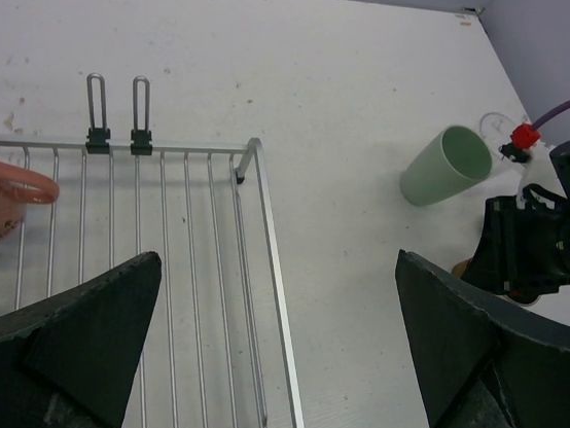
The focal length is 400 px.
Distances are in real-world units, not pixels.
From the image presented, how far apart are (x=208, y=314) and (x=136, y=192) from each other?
150mm

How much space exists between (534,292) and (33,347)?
0.43 m

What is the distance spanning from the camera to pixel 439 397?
106 millimetres

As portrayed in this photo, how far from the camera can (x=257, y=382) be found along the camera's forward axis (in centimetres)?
39.8

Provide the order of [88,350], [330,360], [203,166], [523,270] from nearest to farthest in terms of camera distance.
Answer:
[88,350], [523,270], [330,360], [203,166]

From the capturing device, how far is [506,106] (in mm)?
715

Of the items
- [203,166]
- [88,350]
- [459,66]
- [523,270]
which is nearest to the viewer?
[88,350]

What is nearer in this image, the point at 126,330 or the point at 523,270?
the point at 126,330

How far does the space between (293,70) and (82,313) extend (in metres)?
0.53

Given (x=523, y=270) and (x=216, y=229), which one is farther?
(x=216, y=229)

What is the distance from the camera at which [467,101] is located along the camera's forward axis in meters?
0.68

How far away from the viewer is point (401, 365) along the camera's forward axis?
0.46 meters

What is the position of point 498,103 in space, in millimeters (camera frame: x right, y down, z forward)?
(386, -200, 710)

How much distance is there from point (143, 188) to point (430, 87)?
19.41 inches

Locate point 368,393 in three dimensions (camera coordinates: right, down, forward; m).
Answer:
(0.091, 0.195, 0.430)

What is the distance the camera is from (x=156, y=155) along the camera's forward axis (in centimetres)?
45.9

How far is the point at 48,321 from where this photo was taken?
88 mm

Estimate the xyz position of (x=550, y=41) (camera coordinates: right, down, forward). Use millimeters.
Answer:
(496, -321, 727)

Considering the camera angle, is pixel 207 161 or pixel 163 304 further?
pixel 207 161

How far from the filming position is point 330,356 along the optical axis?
0.43 metres

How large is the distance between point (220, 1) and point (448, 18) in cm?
45.3

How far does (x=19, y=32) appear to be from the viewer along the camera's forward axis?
0.46m

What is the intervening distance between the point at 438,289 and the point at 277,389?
338 millimetres
